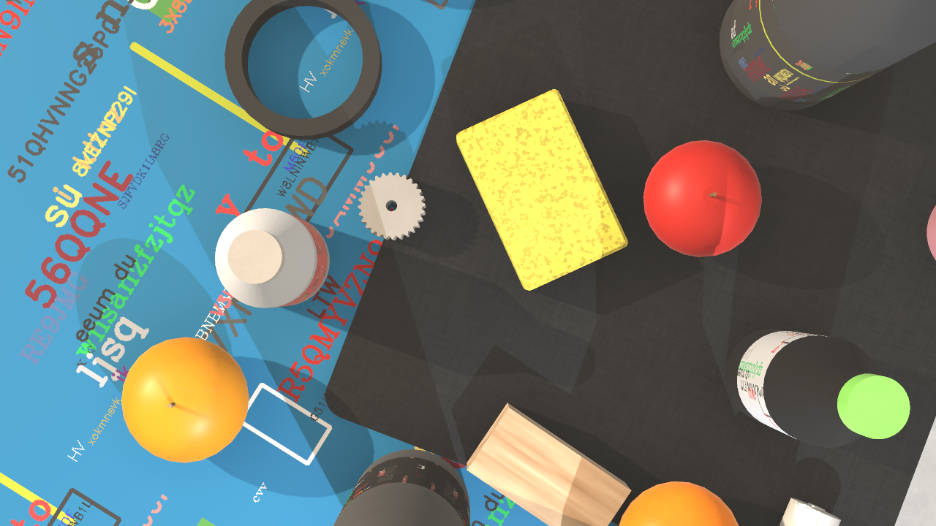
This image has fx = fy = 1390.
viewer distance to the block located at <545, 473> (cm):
85.3
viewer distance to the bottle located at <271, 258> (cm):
76.8
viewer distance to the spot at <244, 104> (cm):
87.1
